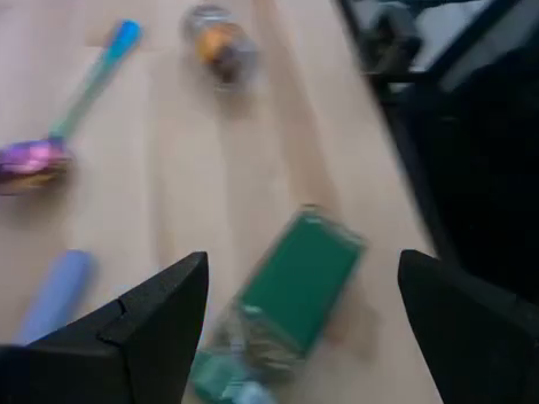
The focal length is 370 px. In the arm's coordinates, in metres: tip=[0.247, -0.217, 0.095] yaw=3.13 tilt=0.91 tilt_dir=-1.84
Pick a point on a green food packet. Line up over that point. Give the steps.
Green food packet: at (296, 292)
Going straight down, the gripper lands at: (247, 316)
Error right in the image: about 0.023 m
Error up in the image: about 0.013 m
Image right, in the arm's axes = (cos(yaw), sin(yaw)) = (cos(3.13), sin(3.13)) = (-1.000, 0.012)
Image up, in the arm's axes = (-sin(yaw), cos(yaw)) = (-0.012, -1.000)
Move = error right * image right + error up * image up = 0.023 * (-1.000, 0.012) + 0.013 * (-0.012, -1.000) = (-0.023, -0.013) m
Target = tip + move = (0.247, -0.217) + (-0.023, -0.013) = (0.224, -0.230) m
Distance to move = sqrt((-0.023)^2 + (-0.013)^2) = 0.026 m
Lined up already (within 0.02 m)? 0.026 >= 0.02, so no
